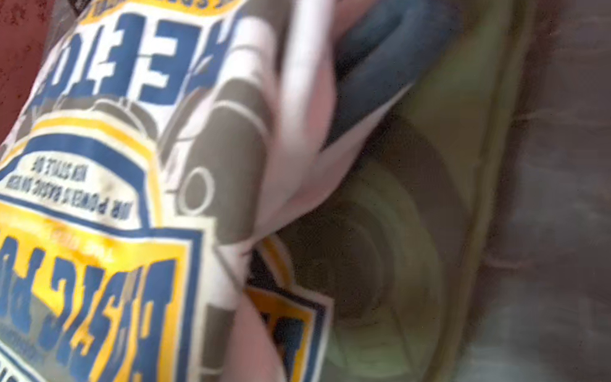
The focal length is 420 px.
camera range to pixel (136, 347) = 9.2 cm
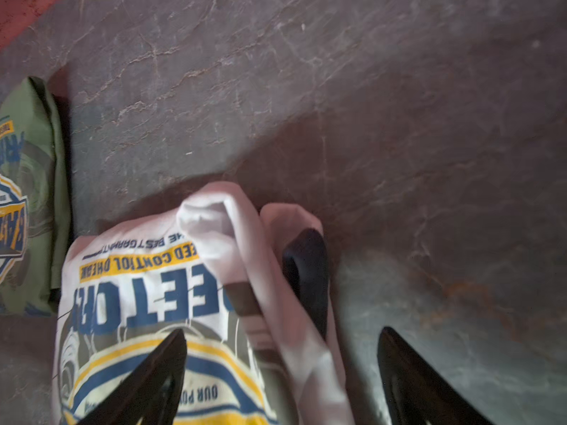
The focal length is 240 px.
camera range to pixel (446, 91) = 11.3 cm
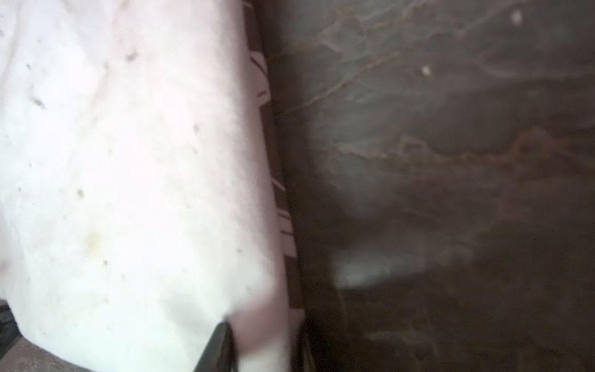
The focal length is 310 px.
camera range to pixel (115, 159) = 8.9 cm
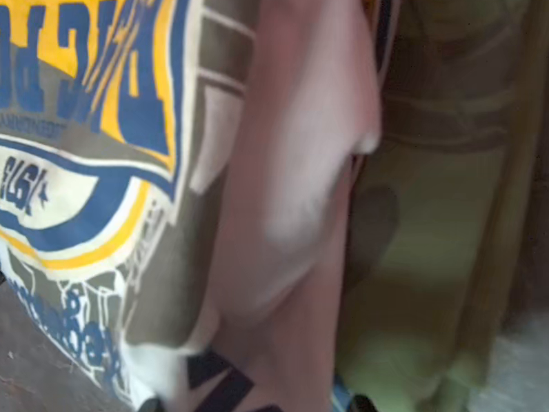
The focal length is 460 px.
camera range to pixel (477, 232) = 10.7 cm
